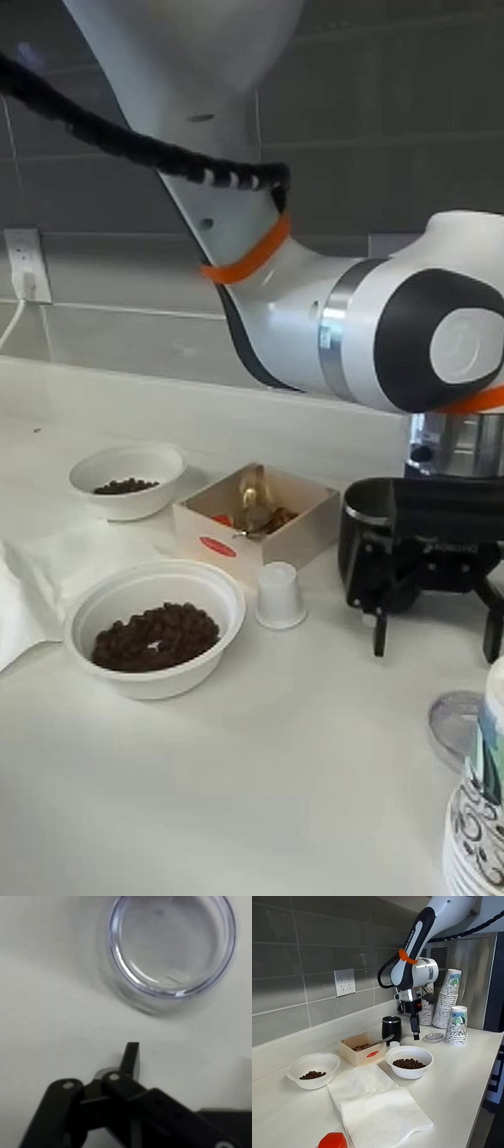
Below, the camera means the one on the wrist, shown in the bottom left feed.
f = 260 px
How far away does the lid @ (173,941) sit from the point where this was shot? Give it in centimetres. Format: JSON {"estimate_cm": 16.4}
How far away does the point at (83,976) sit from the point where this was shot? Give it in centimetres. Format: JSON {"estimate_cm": 17.0}
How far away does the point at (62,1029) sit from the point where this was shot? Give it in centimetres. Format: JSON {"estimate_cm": 17.7}
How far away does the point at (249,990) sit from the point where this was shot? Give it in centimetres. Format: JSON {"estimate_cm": 16.8}
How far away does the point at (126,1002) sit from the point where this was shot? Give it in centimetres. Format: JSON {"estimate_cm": 17.2}
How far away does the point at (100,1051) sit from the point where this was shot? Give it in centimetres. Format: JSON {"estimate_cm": 17.9}
